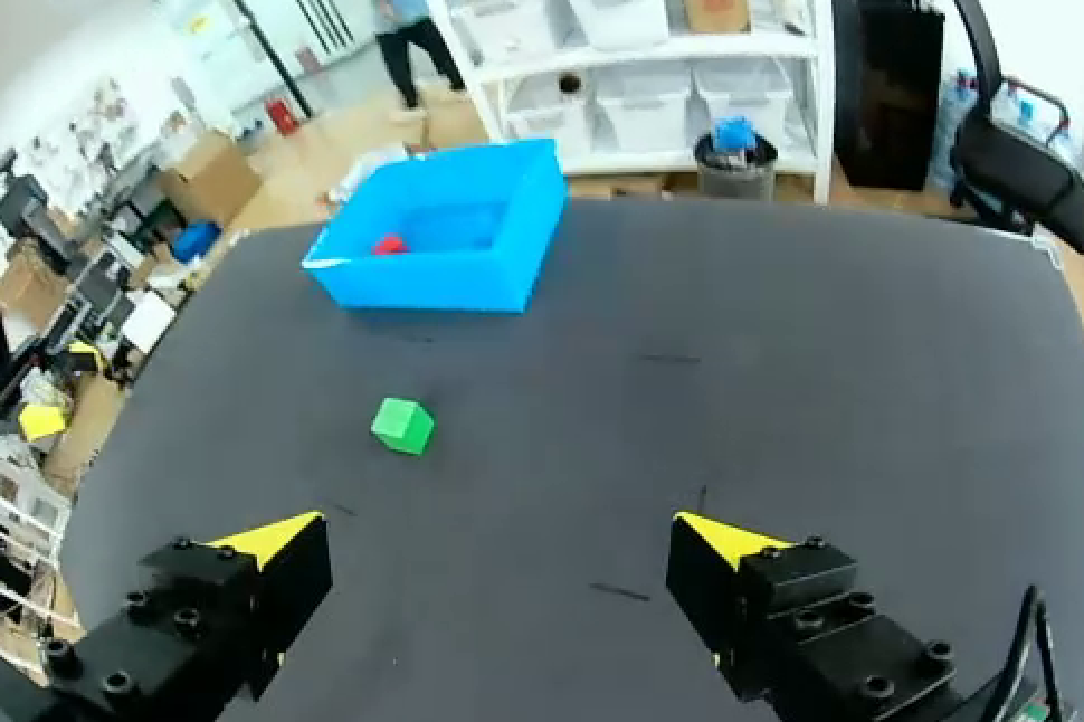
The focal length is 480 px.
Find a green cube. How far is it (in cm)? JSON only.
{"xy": [405, 425], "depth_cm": 32.3}
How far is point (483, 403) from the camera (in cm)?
34.7
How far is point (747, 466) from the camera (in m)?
0.25
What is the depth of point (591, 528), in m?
0.27
